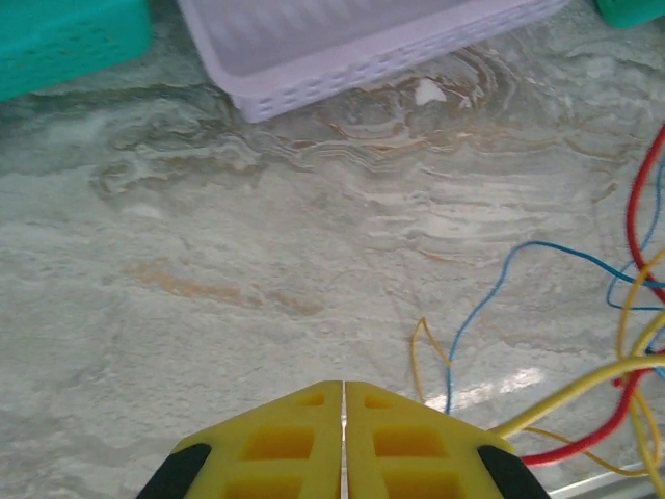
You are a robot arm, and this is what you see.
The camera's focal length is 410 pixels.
**If the gripper moves to the left, does it get farther from the tipped-up teal basket @ (x=79, y=51)?**
Nope

**To bring the tipped-up teal basket @ (x=79, y=51) to the lilac perforated plastic basket @ (x=250, y=62), should the robot move it toward the left or the right side of the image?**
right

**Would going 20 inches forward take the gripper's fingertips beyond the lilac perforated plastic basket @ (x=250, y=62)?**
Yep

**For the gripper to reach the tipped-up teal basket @ (x=79, y=51), is the correct image-space direction down or up?**
up

